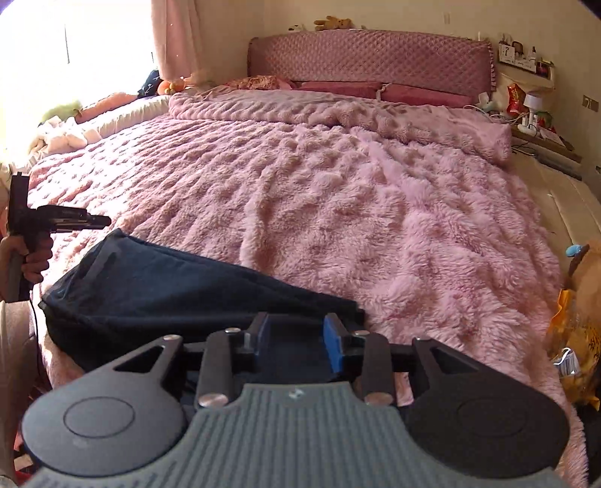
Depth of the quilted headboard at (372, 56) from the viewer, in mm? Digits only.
1613
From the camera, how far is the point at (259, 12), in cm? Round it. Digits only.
193
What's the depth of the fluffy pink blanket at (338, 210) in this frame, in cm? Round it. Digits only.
42
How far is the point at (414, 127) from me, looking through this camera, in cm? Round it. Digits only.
73
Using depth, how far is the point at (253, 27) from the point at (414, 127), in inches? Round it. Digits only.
88
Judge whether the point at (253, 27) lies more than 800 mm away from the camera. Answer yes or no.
yes
